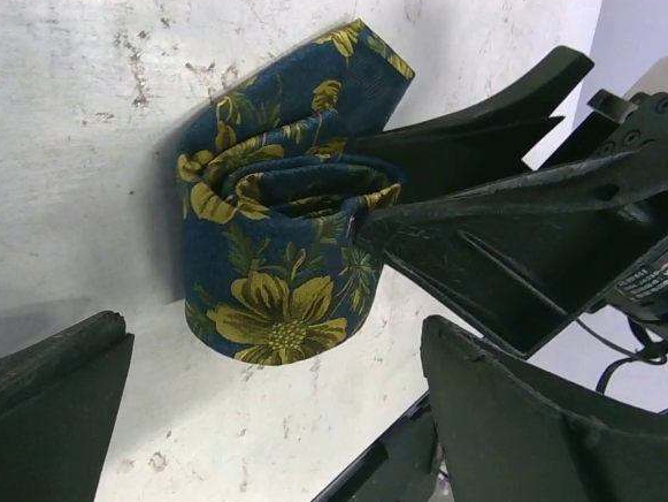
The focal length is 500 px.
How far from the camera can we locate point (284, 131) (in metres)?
0.19

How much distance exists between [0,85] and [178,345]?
0.358 ft

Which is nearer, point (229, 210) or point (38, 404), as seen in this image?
point (38, 404)

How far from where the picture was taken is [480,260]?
0.19 m

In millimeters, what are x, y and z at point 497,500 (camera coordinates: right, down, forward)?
(31, 47, 95)

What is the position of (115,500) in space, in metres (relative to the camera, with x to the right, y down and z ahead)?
(-0.084, 0.096, 0.181)

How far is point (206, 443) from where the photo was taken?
21.9 centimetres

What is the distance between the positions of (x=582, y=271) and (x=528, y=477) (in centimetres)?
12.0

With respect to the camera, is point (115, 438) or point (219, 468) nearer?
point (115, 438)

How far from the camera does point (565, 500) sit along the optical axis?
72 millimetres

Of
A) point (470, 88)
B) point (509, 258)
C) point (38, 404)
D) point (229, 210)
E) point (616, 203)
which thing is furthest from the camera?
point (470, 88)

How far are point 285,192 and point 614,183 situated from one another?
110mm

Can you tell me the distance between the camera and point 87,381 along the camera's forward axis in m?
0.11

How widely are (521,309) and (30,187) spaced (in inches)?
6.73

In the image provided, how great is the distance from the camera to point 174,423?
0.20 m

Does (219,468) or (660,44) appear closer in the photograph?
(219,468)

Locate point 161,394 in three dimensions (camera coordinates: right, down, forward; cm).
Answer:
(-6.8, 5.6, 18.8)

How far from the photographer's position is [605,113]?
230 mm

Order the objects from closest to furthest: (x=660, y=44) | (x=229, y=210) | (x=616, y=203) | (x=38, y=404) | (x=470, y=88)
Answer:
(x=38, y=404) < (x=229, y=210) < (x=616, y=203) < (x=470, y=88) < (x=660, y=44)

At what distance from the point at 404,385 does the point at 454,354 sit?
1.000 feet

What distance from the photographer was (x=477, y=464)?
0.10m

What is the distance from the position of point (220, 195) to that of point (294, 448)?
183 millimetres

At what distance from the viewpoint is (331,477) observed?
1.122 ft
